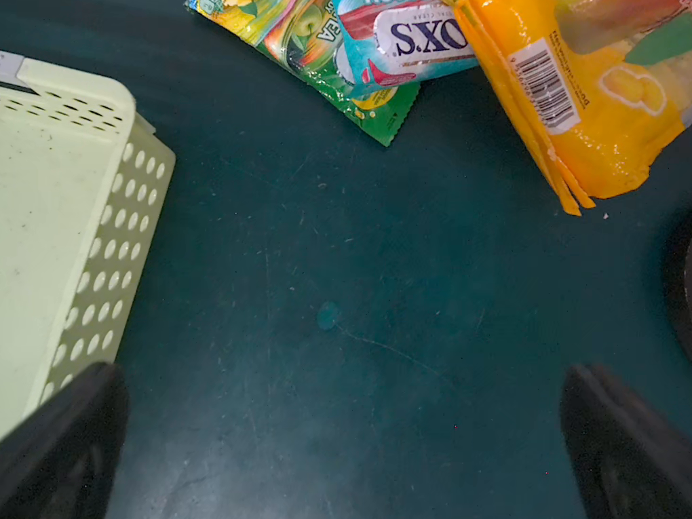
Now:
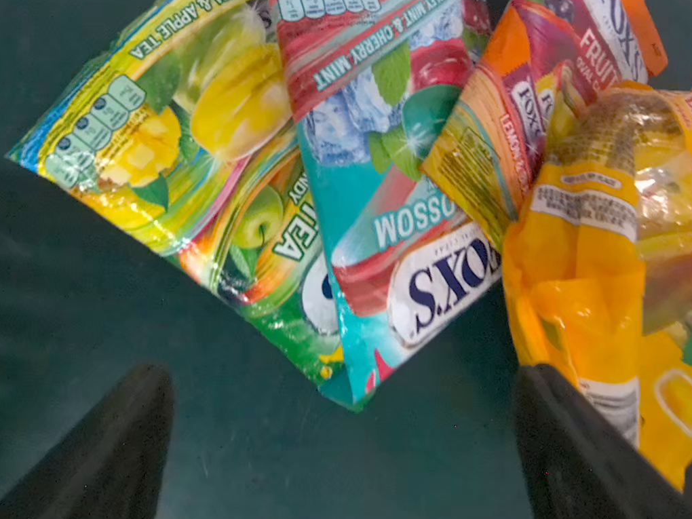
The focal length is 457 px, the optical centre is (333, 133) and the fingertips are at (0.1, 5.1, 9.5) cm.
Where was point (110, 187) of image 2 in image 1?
[228, 9]
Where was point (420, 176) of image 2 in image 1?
out of view
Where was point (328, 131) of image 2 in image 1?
out of view
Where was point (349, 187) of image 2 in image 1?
out of view
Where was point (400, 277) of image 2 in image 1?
[383, 21]
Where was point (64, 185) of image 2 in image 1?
[208, 13]
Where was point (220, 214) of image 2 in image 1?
[285, 19]
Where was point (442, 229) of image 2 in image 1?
[417, 3]
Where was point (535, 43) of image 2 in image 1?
out of view
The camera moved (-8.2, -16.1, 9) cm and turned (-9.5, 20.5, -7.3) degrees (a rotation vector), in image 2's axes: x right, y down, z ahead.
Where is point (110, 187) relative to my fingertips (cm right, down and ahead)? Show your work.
Match in image 1: (228, 9)
Lens distortion: small
Without the rotation = (228, 9) rotated by (9.5, -20.5, 7.3) degrees = (43, -135)
Parallax in y = -135 - 187 = -322 px
Pixels from centre = -135 - 133 = -268 px
Depth = (focal length × move down - pixels from centre × move ahead) / parallax = (457 × (-16.1) - (-268) × 9) / (-322) = (-7357.7 - (-2412)) / (-322) = -4945.7 / (-322) = 15.4 cm
Right of the camera = (x - centre x) × depth / focal length = (110 - 333) × 15.4 / 457 = -7.5 cm
Down from the camera = (y - centre y) × depth / focal length = (187 - 133) × 15.4 / 457 = 1.8 cm
From the fingertips = (right, down, depth) - fingertips = (-7.5, 1.8, 15.4) - (0.1, 5.1, 9.5) = (-7.6, -3.3, 5.9) cm
Between the fingers? no
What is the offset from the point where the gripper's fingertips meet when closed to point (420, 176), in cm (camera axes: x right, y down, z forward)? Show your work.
Match in image 1: out of view, so can't triangulate
Depth ≈ 18.4 cm
Right of the camera = (x - centre x) × depth / focal length = (420 - 333) × 18.4 / 457 = 3.5 cm
Down from the camera = (y - centre y) × depth / focal length = (176 - 133) × 18.4 / 457 = 1.7 cm
From the fingertips = (right, down, depth) - fingertips = (3.5, 1.7, 18.4) - (0.1, 5.1, 9.5) = (3.4, -3.4, 8.9) cm
Between the fingers? no
